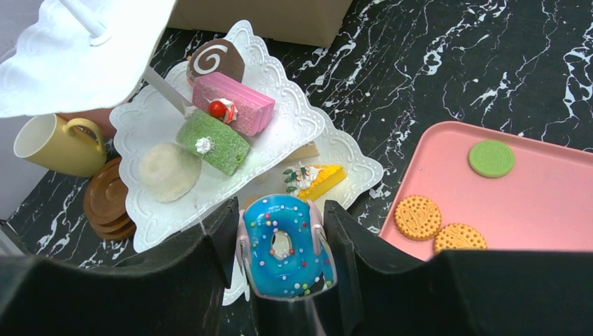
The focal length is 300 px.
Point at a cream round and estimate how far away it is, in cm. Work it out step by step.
Location: (170, 172)
Endpoints: (147, 152), (189, 189)
Size in the image = √((189 - 147)² + (189 - 152)²) = 56 px
Physical size ≈ 5.2 cm
Depth = focal length × physical size / size in the image = 300 × 5.2 / 56 = 27.9 cm
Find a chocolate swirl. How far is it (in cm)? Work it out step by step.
Location: (214, 61)
Endpoints: (189, 59), (243, 60)
Size in the image = √((243 - 189)² + (60 - 59)²) = 54 px
Physical size ≈ 5.6 cm
Depth = focal length × physical size / size in the image = 300 × 5.6 / 54 = 31.1 cm
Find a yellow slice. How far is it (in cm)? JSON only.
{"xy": [318, 180], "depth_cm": 35.5}
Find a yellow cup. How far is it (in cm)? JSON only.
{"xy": [59, 143], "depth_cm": 44.7}
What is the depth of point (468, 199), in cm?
32.6
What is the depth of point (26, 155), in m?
0.449
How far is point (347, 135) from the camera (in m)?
0.389
